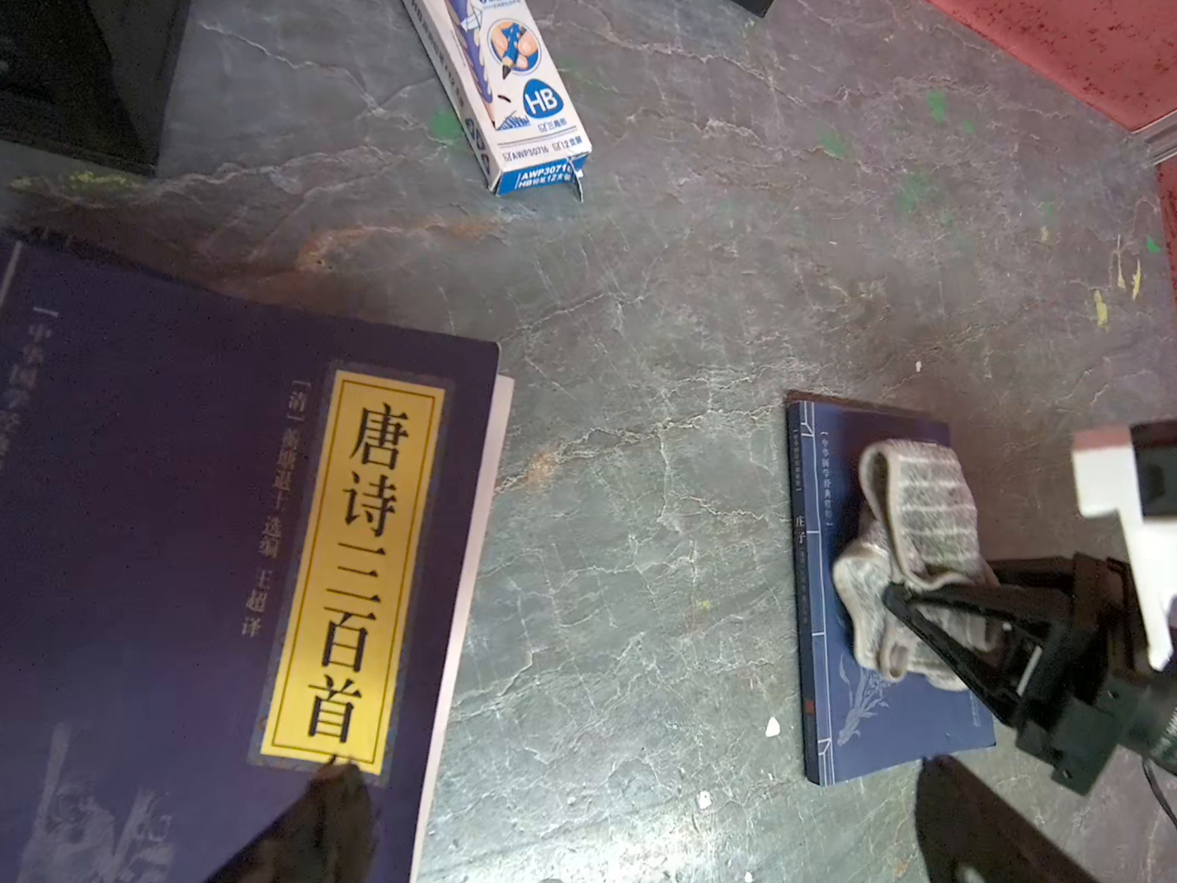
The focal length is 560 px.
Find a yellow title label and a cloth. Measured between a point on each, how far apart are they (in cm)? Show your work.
Yellow title label: pixel (334, 687), depth ≈ 14.0 cm
Cloth: pixel (917, 546), depth ≈ 28.9 cm
Offset across the image ≈ 22.0 cm
Depth offset = 28.9 − 14.0 = 14.9 cm
Distance = √(offset across the image² + depth offset²) = √(22.0² + 14.9²) = 26.6 cm
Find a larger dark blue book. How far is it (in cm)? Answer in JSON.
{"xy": [175, 484], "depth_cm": 13.8}
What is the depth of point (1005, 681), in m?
0.270
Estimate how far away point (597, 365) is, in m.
0.260
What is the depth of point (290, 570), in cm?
14.1
